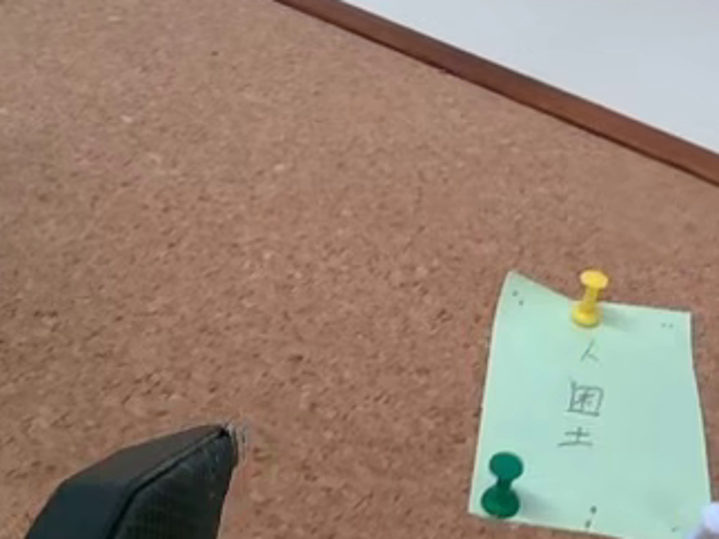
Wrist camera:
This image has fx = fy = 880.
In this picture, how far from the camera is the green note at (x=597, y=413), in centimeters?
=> About 19.2 cm
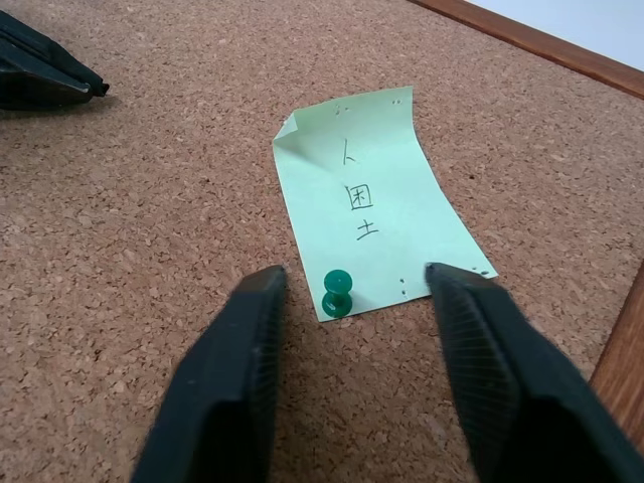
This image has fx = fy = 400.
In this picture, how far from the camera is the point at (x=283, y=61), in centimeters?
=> About 16.7 cm
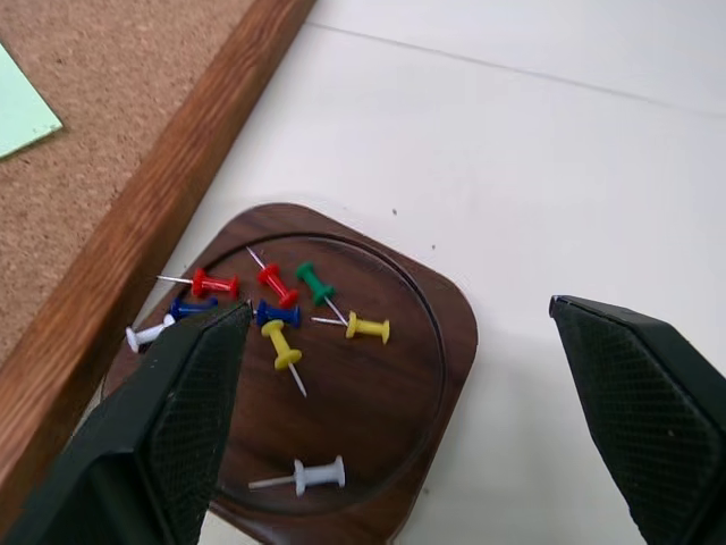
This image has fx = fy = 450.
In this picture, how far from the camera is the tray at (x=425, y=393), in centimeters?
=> About 12.8 cm
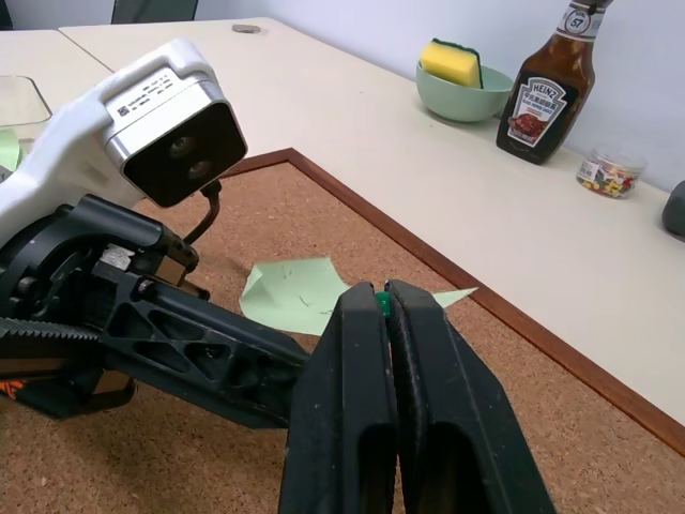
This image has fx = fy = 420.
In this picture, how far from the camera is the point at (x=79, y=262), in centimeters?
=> About 11.9 cm
